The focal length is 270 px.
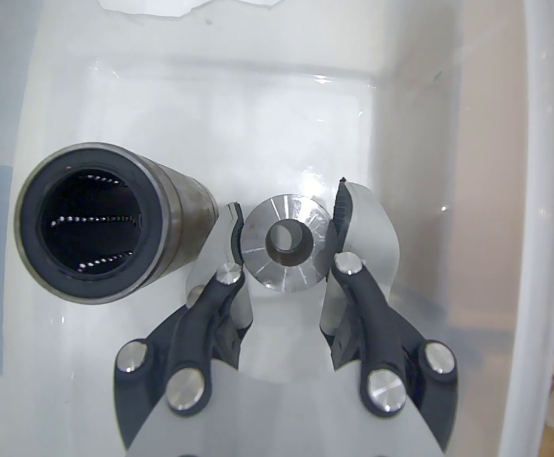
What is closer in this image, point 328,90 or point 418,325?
point 418,325

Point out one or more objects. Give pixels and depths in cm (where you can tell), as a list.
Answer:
- larger steel linear bearing [108, 222]: 12.5 cm
- clear plastic bin [530, 144]
- small silver bushing [284, 243]: 10.6 cm

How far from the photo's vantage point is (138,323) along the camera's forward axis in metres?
0.161

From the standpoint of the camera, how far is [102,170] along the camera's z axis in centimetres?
8.9

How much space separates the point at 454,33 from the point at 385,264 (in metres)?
0.088

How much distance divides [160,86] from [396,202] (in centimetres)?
14.8

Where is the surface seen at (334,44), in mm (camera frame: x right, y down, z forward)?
(29, -93, 124)

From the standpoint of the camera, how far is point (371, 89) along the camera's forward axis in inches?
5.79

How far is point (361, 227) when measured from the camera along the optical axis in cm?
9.8

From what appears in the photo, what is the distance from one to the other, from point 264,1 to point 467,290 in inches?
5.27

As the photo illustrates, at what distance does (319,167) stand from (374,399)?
12.1 centimetres

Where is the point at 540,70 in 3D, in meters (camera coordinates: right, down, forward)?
(0.065, -0.039, 0.054)

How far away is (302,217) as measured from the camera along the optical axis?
10.6 centimetres

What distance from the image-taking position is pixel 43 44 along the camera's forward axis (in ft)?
0.464

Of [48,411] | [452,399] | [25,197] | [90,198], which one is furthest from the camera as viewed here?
[48,411]

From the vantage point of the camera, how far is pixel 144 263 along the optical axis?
0.086 m

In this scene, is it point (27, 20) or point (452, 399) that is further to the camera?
point (27, 20)

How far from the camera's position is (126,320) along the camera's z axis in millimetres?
161
